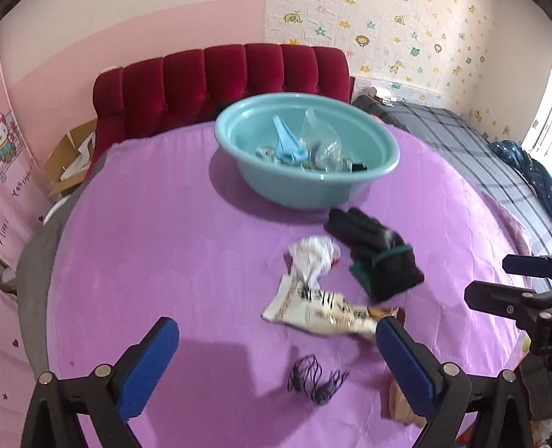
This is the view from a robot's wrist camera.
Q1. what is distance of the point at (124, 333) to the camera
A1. 0.205 m.

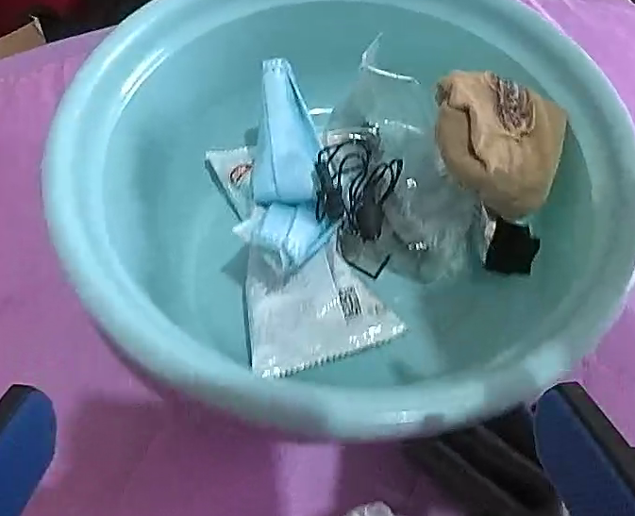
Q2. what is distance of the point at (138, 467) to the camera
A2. 0.253 m.

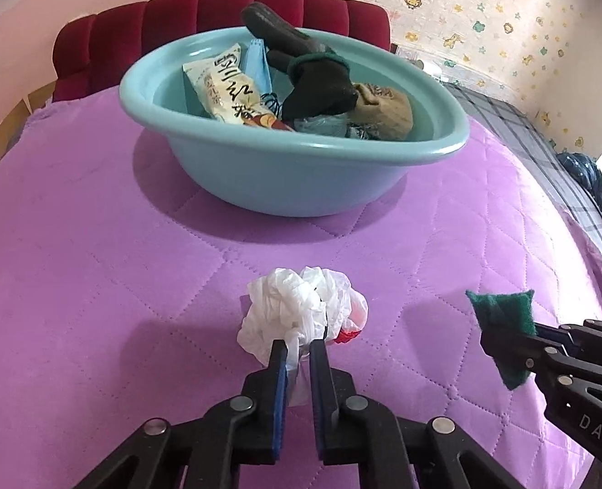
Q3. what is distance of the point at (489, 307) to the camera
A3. 0.126 m.

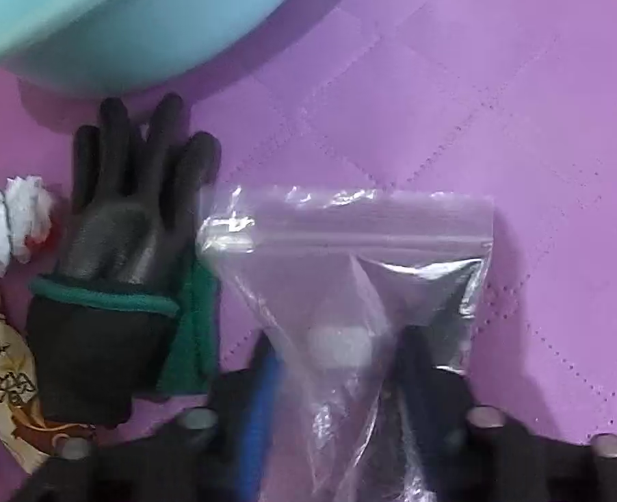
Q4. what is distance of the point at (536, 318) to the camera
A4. 0.132 m.

